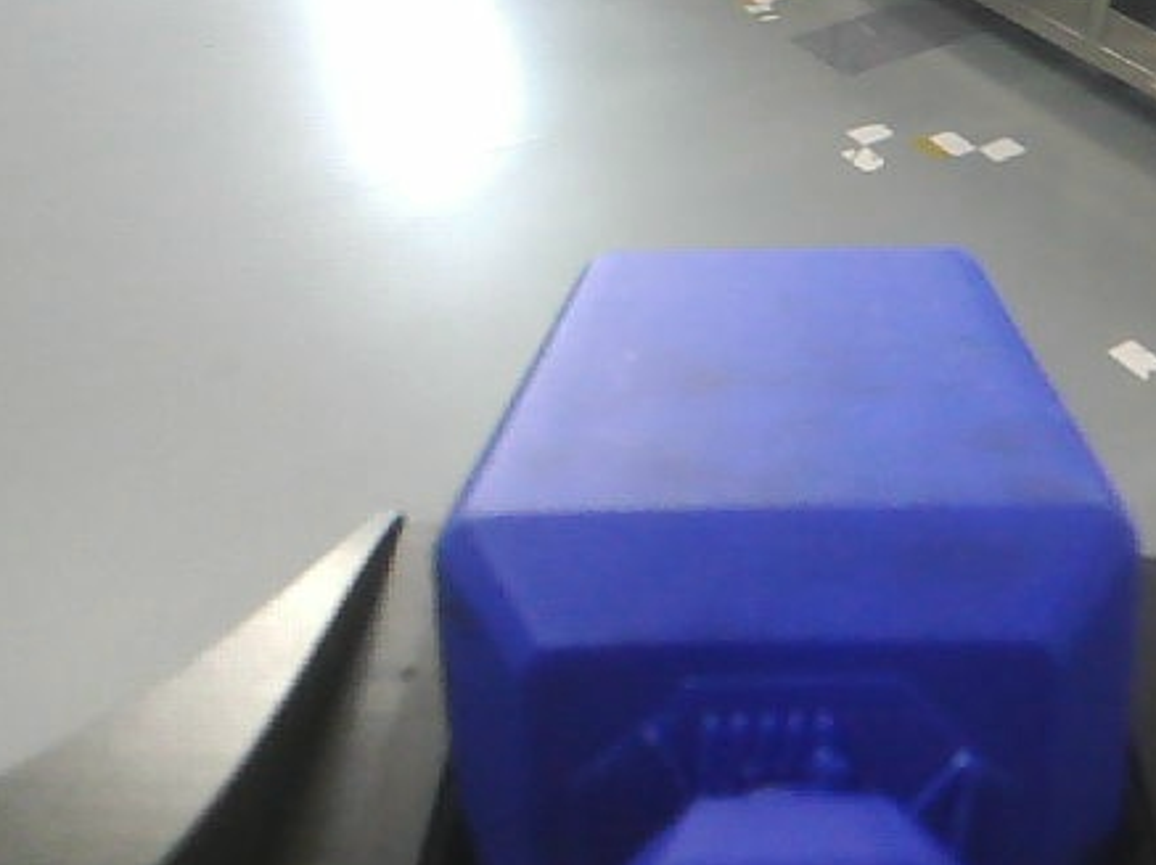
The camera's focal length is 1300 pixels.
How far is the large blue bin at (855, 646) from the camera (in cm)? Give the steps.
Physical size ≈ 4.3 cm
Opposite edges: (445, 646), (1130, 646)
Apparent size = 1130 - 445 = 685 px
Depth = focal length * physical size / apparent size = 1300 * 4.3 / 685 = 8.2 cm
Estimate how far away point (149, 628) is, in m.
1.348
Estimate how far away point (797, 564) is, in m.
0.081
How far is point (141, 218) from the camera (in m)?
1.892
